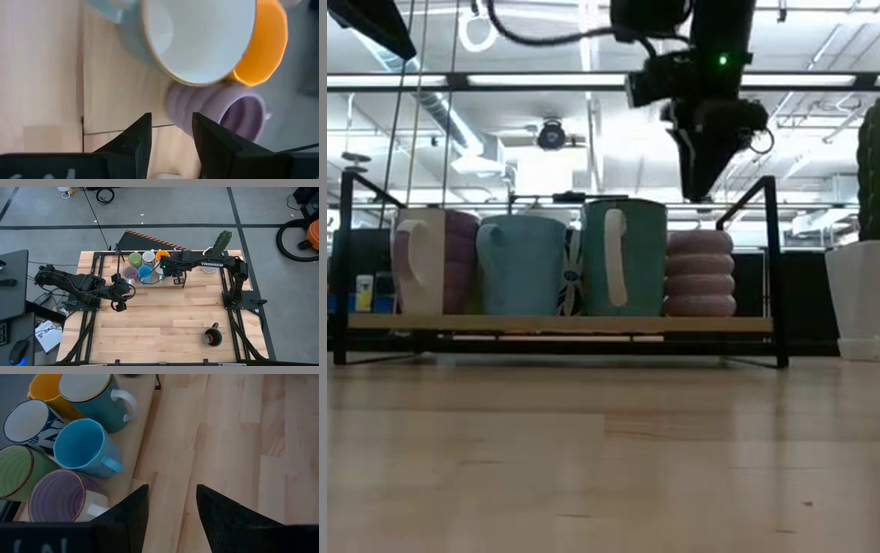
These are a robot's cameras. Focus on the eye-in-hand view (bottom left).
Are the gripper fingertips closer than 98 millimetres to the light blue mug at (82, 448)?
No
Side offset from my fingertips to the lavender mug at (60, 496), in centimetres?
left: 17.2
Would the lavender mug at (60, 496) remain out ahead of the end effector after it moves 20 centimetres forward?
No
